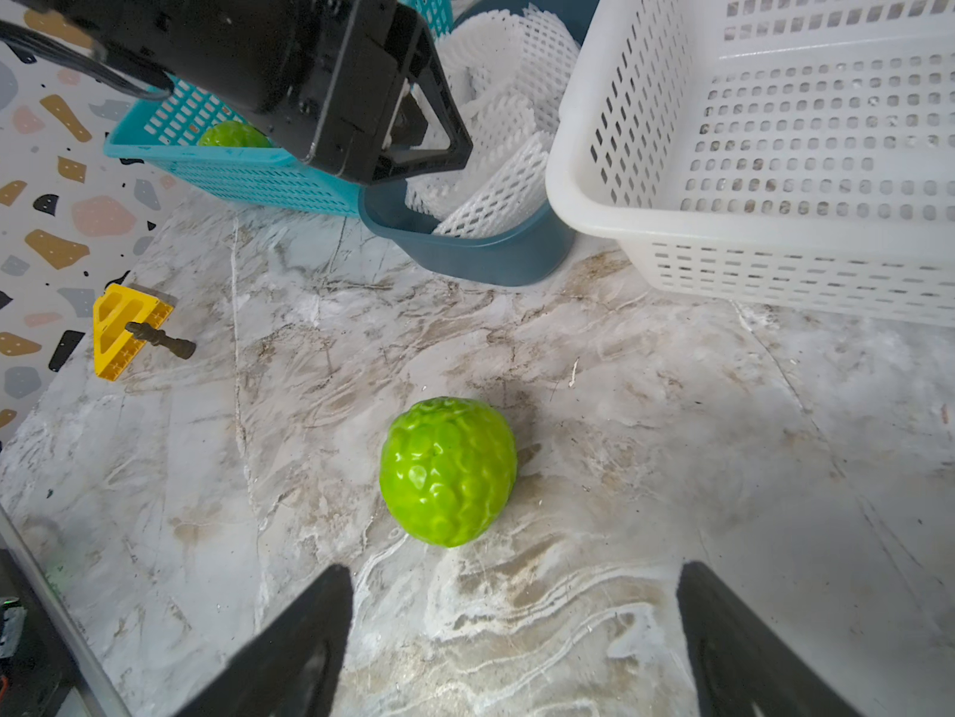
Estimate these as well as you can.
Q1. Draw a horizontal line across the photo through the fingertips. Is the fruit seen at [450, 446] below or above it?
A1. In the photo, the fruit seen at [450, 446] is above the fingertips.

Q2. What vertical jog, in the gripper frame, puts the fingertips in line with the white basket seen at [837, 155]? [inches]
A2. The gripper's vertical error to the white basket, expressed in its own frame, is 3.2 inches up.

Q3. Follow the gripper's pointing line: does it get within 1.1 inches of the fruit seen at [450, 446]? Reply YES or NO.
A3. NO

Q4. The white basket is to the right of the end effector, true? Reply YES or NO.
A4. YES

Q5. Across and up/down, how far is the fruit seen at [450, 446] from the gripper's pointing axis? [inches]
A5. To center the fruit seen at [450, 446] on the tool axis, the gripper moves 1.3 inches left and 1.4 inches down.

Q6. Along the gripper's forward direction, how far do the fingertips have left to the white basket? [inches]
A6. Along the gripper's pointing direction, the white basket lies ahead of the fingertips by 8.2 inches.

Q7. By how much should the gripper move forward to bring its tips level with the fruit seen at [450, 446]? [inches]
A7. The fingertips would draw even with the fruit seen at [450, 446] after a forward move of 3.6 inches.

